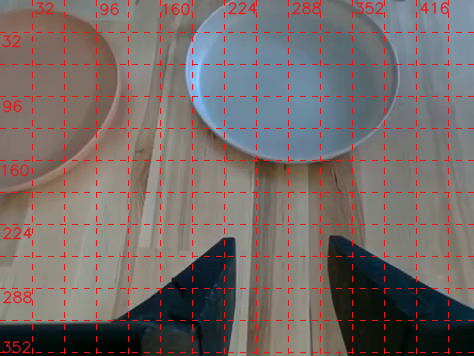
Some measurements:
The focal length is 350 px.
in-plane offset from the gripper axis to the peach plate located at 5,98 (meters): left: 0.237 / up: 0.026
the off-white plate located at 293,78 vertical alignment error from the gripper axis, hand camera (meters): up: 0.042
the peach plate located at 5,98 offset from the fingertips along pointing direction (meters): 0.229
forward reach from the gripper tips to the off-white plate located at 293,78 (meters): 0.242
